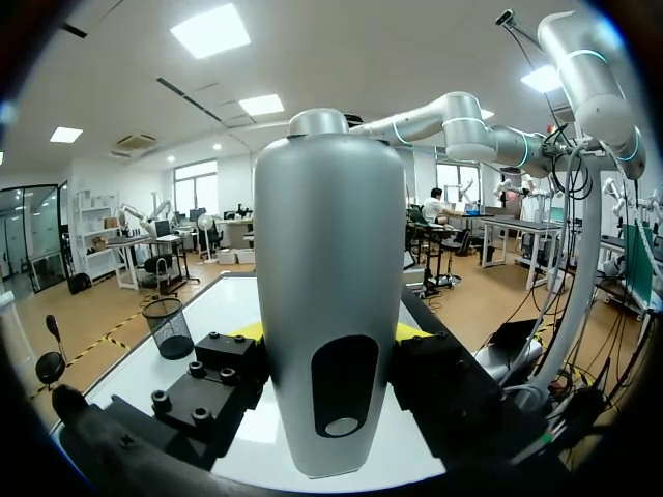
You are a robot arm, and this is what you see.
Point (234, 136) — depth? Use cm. 376.5 cm.
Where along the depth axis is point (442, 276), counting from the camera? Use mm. Point (442, 276) sits about 2516 mm away.
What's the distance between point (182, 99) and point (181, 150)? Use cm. About 223.9 cm.
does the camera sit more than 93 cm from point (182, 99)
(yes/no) Yes.
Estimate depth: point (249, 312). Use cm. I'd say 50.2 cm.
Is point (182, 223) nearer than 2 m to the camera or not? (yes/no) No.
